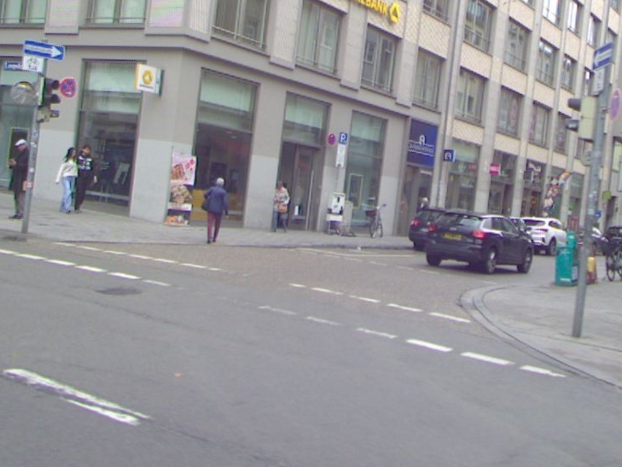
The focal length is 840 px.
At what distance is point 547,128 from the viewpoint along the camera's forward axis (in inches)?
1878

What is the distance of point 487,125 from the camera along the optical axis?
40.1 m

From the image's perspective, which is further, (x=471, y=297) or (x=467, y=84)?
(x=467, y=84)

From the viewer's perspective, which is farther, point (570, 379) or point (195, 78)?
point (195, 78)

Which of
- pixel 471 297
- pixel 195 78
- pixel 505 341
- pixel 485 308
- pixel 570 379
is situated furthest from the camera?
pixel 195 78

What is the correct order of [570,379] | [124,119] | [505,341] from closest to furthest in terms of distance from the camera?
[570,379] < [505,341] < [124,119]

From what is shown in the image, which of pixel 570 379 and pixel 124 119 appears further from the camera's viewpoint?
pixel 124 119

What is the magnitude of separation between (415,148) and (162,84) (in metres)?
13.9

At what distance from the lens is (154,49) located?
23.9 metres

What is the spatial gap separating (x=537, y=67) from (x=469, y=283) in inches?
1176

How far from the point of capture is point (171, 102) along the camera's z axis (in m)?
23.5

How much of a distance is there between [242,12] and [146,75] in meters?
3.77

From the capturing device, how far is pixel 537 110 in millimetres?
45944

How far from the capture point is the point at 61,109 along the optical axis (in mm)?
26002

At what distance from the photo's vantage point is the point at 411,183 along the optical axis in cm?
3512

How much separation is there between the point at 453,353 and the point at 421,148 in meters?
26.4

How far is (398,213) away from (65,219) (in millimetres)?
15775

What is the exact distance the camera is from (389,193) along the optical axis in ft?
110

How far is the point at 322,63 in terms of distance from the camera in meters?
29.0

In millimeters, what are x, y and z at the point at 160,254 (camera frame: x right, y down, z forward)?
(-2820, 385, 16262)

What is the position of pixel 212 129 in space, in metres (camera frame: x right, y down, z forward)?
(-3.24, -3.34, 28.08)

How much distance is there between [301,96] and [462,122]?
12.1 meters

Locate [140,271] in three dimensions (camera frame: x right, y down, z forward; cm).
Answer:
(-254, 54, 1289)
